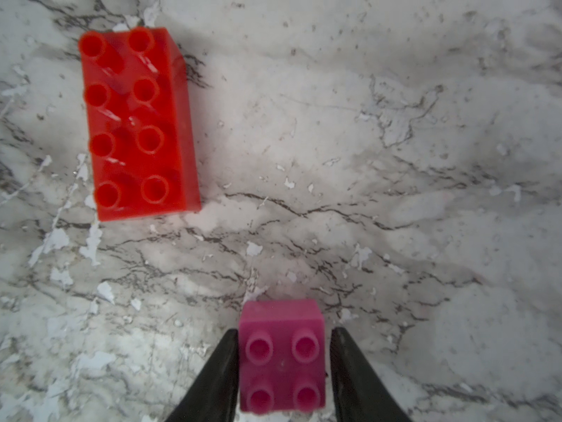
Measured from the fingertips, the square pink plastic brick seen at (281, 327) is 0.6 inches away.
